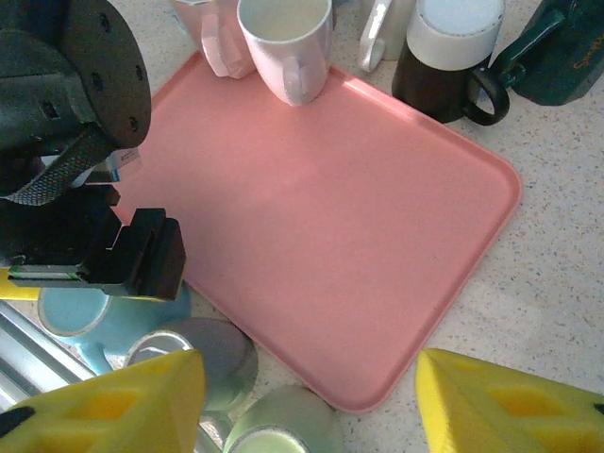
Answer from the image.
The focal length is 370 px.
Q: Which side should the pink tray near (341, 216) be moved toward, right or left in this photo, to come in line with the gripper?
A: left
Q: To put the pink tray near (341, 216) at the white mug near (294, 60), which way in the frame must it move? Answer with up or down.
A: up
